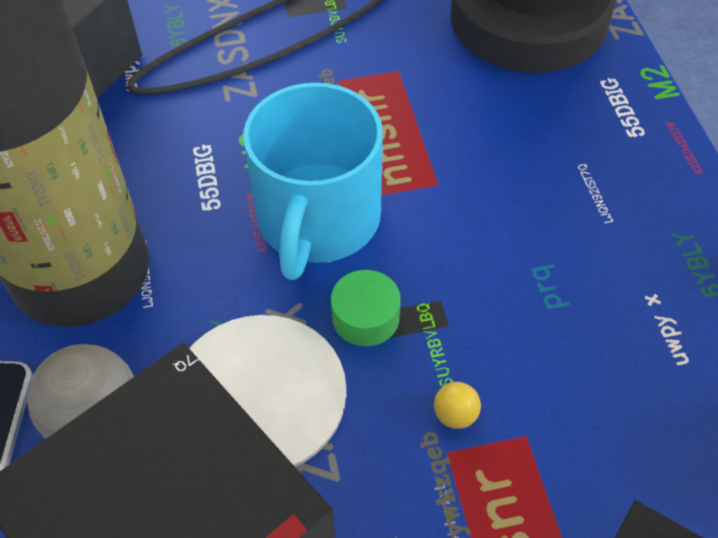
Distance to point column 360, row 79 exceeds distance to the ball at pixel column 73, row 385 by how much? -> 20.4 cm
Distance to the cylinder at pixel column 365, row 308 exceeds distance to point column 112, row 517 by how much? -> 25.4 cm
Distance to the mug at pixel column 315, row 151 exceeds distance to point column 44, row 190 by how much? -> 15.3 cm
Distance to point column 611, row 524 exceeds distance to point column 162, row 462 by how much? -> 19.1 cm
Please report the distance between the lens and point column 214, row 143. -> 62.5 cm
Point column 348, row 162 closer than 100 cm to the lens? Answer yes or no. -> yes
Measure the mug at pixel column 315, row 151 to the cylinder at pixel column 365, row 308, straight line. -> 13.0 cm
